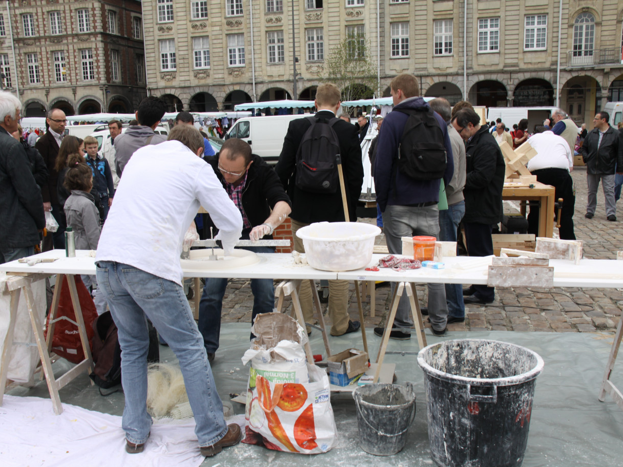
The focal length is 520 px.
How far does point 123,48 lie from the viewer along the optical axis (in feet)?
136

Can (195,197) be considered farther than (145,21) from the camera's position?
No

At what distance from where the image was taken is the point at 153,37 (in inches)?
1420

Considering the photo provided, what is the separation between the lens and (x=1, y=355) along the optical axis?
331 centimetres

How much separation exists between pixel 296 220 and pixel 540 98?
32664 millimetres

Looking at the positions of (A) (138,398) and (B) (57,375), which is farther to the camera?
(B) (57,375)

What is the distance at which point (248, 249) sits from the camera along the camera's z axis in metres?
3.87

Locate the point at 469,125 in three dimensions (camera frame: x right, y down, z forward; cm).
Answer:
(147, -101, 483)

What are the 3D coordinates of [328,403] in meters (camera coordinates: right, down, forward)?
(0.09, 0.90, 2.75)

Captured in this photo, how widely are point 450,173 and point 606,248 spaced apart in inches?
167

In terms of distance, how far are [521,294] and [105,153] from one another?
6.72 meters

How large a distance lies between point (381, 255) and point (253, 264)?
84cm

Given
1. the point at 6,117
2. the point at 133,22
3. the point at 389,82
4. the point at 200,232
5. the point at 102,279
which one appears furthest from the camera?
the point at 133,22

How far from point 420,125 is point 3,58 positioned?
1845 inches

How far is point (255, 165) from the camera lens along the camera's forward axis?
3689 millimetres

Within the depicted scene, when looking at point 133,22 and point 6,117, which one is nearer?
point 6,117

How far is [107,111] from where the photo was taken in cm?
3958

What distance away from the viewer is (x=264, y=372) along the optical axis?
2.70 meters

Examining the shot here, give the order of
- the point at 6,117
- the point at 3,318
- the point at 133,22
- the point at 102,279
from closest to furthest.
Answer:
1. the point at 102,279
2. the point at 3,318
3. the point at 6,117
4. the point at 133,22

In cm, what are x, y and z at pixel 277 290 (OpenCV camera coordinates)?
(-19, 32, 287)

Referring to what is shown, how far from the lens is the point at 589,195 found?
9758mm

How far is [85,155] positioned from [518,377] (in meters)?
6.08

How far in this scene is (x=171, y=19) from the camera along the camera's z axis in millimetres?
35779
